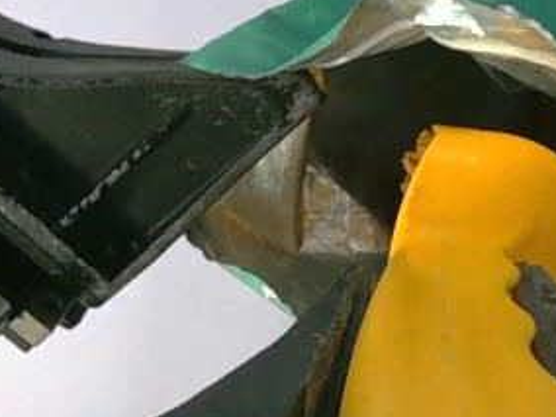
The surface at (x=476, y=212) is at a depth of 16.2cm.
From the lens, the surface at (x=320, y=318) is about 11.7cm away.
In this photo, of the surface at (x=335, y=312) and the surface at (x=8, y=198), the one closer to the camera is the surface at (x=335, y=312).
